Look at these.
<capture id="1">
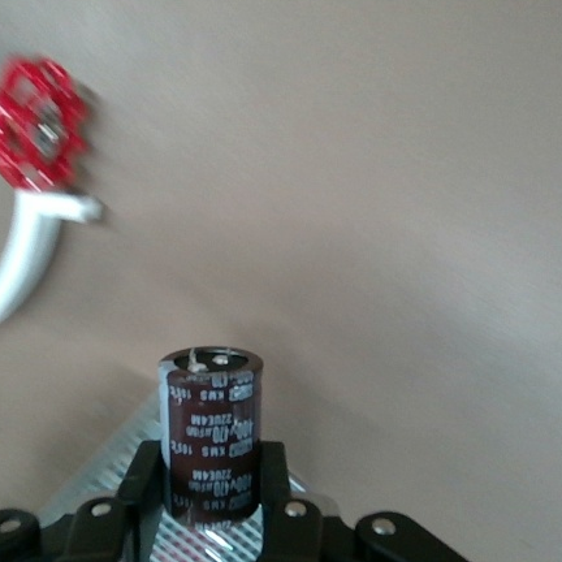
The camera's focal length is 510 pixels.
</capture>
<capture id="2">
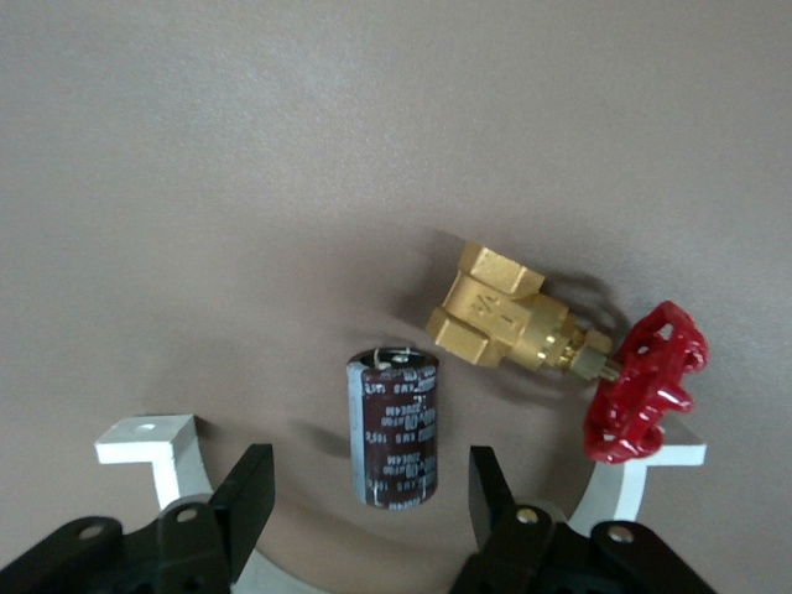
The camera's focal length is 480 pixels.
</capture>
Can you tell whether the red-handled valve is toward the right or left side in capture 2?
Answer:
right
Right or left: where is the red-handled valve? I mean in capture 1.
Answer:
left
